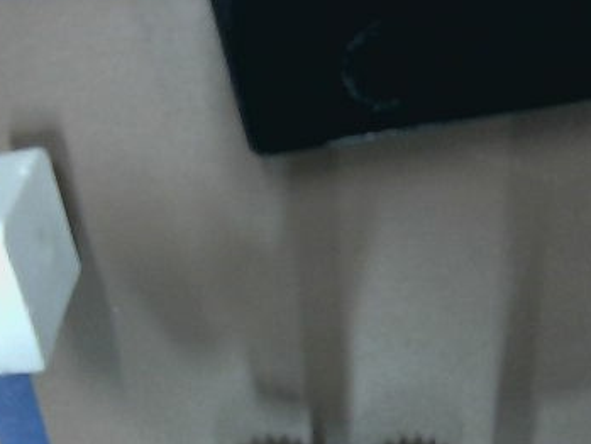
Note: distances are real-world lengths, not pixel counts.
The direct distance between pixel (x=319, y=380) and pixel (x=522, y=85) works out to 6.9 cm.
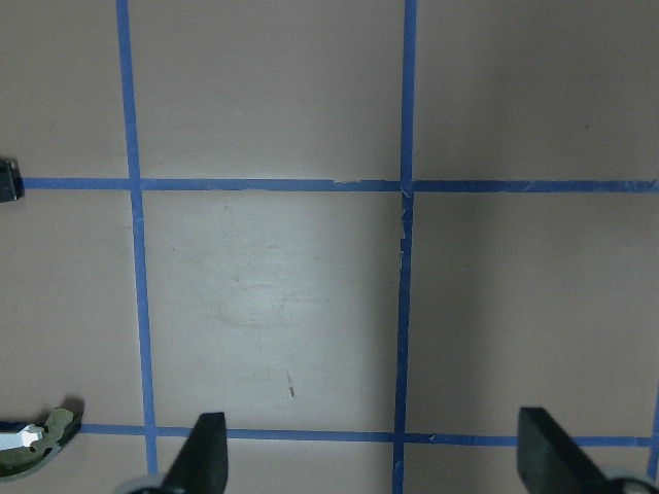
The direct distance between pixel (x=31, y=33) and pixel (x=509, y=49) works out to 40.3 cm.
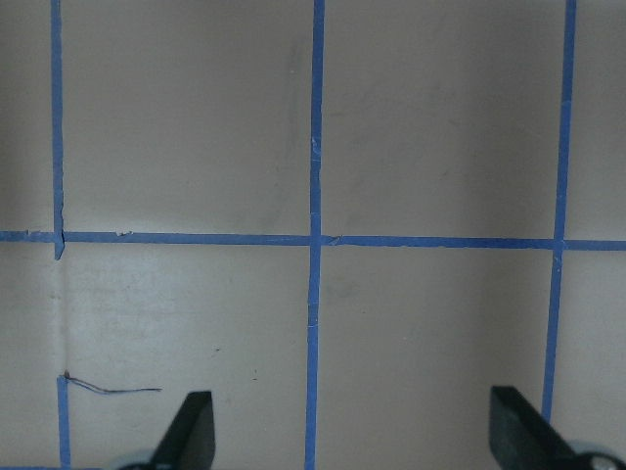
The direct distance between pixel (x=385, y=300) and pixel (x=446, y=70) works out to 22.7 cm.
